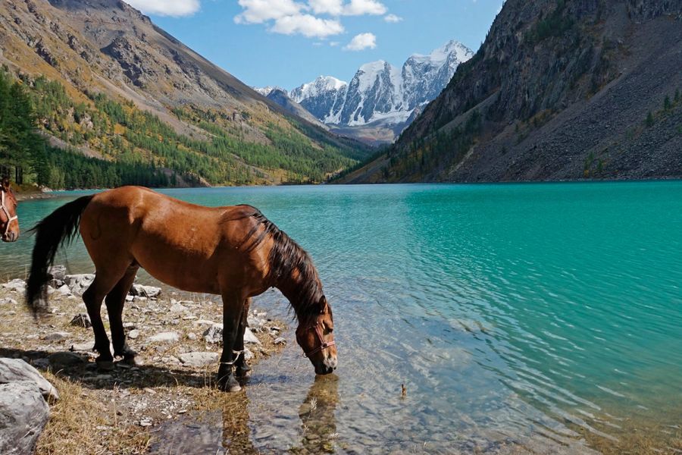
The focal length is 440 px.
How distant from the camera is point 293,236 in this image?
36438mm

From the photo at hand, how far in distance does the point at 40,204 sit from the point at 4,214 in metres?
75.3

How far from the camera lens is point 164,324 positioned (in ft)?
38.4

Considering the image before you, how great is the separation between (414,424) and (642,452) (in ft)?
10.9

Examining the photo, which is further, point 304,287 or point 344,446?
point 304,287

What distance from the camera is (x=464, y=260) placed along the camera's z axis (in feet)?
80.0

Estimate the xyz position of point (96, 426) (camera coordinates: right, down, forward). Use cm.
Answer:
(-338, 275, 610)

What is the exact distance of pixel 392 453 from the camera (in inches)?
251

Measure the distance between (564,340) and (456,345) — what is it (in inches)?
117

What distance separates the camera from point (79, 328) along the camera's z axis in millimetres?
10789

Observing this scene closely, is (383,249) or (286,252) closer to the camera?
(286,252)

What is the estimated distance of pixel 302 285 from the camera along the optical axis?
8.03 metres

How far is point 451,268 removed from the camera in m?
22.6

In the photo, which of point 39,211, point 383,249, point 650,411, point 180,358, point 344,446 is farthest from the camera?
point 39,211

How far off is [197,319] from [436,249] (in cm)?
1912

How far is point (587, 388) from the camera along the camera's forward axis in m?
8.82

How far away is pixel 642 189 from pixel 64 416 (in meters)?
85.6

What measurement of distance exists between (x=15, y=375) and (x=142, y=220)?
311cm

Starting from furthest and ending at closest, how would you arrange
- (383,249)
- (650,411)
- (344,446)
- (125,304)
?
(383,249) → (125,304) → (650,411) → (344,446)

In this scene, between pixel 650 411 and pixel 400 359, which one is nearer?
pixel 650 411

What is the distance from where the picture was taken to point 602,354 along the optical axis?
10742 mm

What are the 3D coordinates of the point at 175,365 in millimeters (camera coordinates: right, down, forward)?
(-3336, 2787, 8891)

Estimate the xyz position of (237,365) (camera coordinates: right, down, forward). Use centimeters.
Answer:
(-204, 273, 872)
